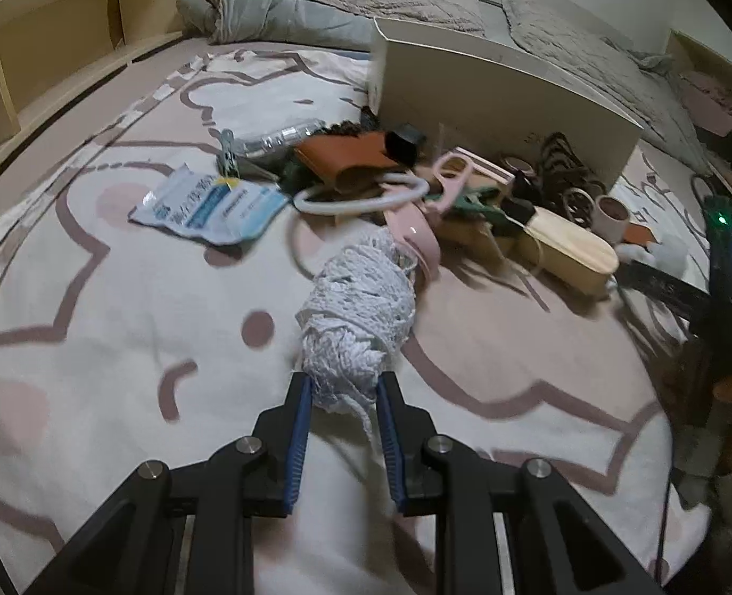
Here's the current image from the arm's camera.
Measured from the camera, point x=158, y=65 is 43.7 cm away.
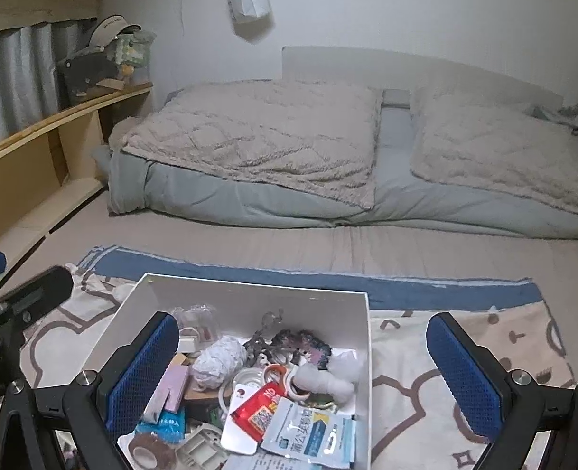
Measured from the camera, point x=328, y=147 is 68.4 cm away.
